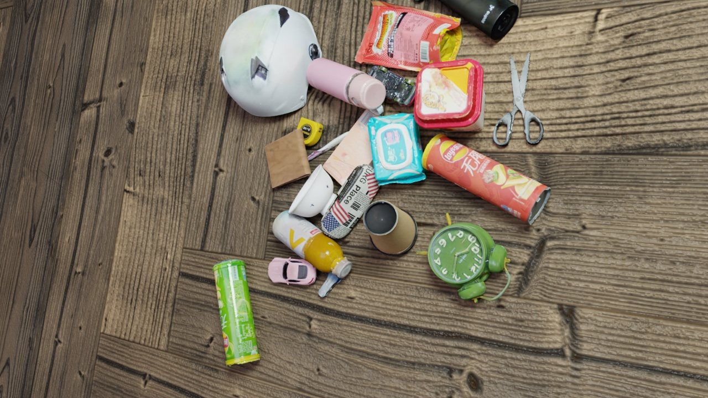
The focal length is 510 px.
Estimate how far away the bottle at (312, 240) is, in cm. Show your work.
Edges: (276, 217), (348, 273)
Actual span across the view ≈ 18.4 cm
Span in pixels = √((348 − 276)² + (273 − 217)²) = 91 px
Distance from the camera = focal length × actual span ÷ span in pixels = 510 × 18.4 ÷ 91 = 103.1 cm
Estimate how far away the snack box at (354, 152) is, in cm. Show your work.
Edges: (378, 115), (331, 176)
Actual span across the view ≈ 15.6 cm
Span in pixels = √((378 − 331)² + (176 − 115)²) = 77 px
Distance from the camera = focal length × actual span ÷ span in pixels = 510 × 15.6 ÷ 77 = 103.3 cm
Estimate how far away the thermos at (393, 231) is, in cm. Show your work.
Edges: (363, 224), (416, 224)
Actual span across the view ≈ 9.6 cm
Span in pixels = 416 − 363 = 53 px
Distance from the camera = focal length × actual span ÷ span in pixels = 510 × 9.6 ÷ 53 = 92.4 cm
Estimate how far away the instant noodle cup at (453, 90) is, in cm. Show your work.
Edges: (450, 60), (451, 131)
Actual span across the view ≈ 12.4 cm
Span in pixels = √((451 − 450)² + (131 − 60)²) = 71 px
Distance from the camera = focal length × actual span ÷ span in pixels = 510 × 12.4 ÷ 71 = 89.1 cm
